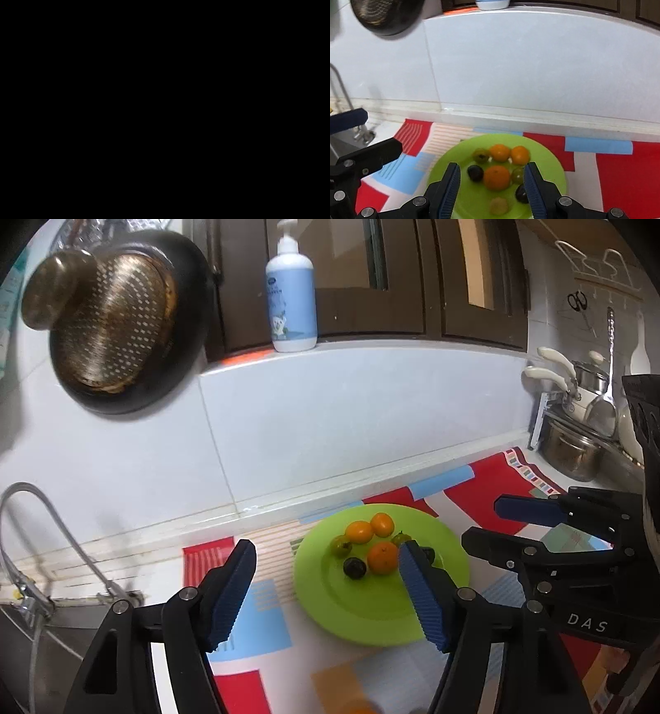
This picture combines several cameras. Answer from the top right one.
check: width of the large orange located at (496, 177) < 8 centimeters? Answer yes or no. Yes
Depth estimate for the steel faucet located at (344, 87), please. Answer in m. Approximately 0.324 meters
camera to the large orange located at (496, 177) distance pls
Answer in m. Approximately 0.259 meters
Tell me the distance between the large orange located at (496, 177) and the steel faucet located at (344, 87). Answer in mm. Approximately 403 millimeters
